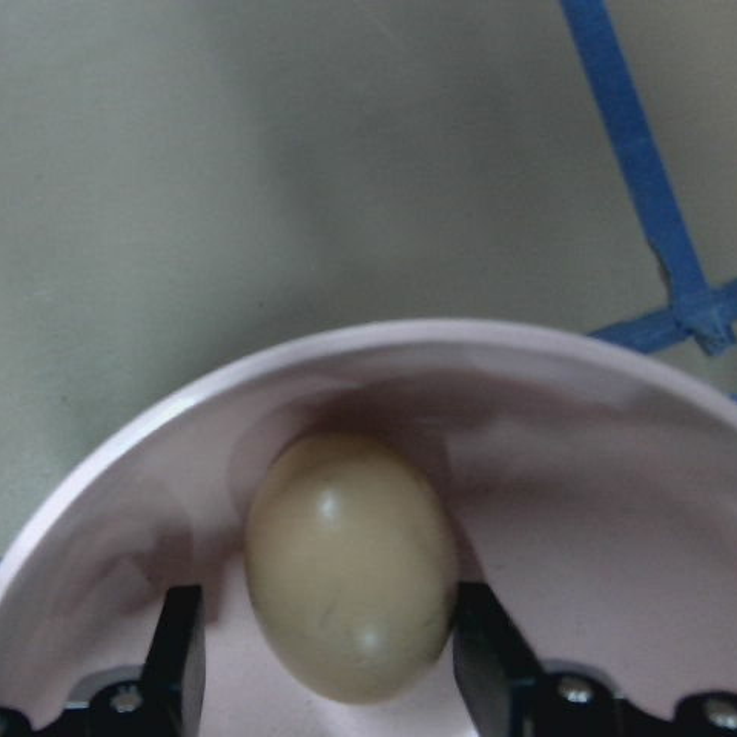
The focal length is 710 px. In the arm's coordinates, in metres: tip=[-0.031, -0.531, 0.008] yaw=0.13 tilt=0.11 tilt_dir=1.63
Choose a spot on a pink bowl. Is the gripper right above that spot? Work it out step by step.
Pink bowl: at (605, 462)
Where the gripper would land: (326, 626)
Offset right in the picture ≈ 0.064 m
Offset up in the picture ≈ 0.036 m
Picture right, in the arm's axes = (cos(yaw), sin(yaw)) = (cos(0.13), sin(0.13)) = (0.992, 0.130)
Picture up, in the arm's axes = (-sin(yaw), cos(yaw)) = (-0.130, 0.992)
Move = offset right · picture right + offset up · picture up = 0.064 · (0.992, 0.130) + 0.036 · (-0.130, 0.992) = (0.059, 0.044) m
Goal = tip + move = (-0.031, -0.531) + (0.059, 0.044) = (0.028, -0.487) m
Distance to move = √(0.059² + 0.044²) = 0.074 m
Lined up (within 0.02 m)? 0.074 ≥ 0.02, so no
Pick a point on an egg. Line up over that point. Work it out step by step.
Egg: at (352, 567)
Where the gripper would land: (326, 626)
Offset right in the picture ≈ 0.004 m
Offset up in the picture ≈ 0.019 m
Picture right, in the arm's axes = (cos(yaw), sin(yaw)) = (cos(0.13), sin(0.13)) = (0.992, 0.130)
Picture up, in the arm's axes = (-sin(yaw), cos(yaw)) = (-0.130, 0.992)
Move = offset right · picture right + offset up · picture up = 0.004 · (0.992, 0.130) + 0.019 · (-0.130, 0.992) = (0.001, 0.019) m
Goal = tip + move = (-0.031, -0.531) + (0.001, 0.019) = (-0.030, -0.512) m
Distance to move = √(0.001² + 0.019²) = 0.019 m
Lined up before the move (within 0.02 m)? 0.019 < 0.02, so yes
